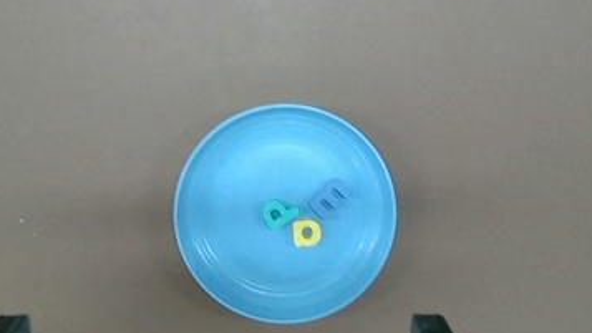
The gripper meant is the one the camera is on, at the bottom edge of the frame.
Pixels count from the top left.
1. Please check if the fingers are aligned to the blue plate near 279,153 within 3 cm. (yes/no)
No.
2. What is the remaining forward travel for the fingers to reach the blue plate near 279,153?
Around 42.1 cm to go.
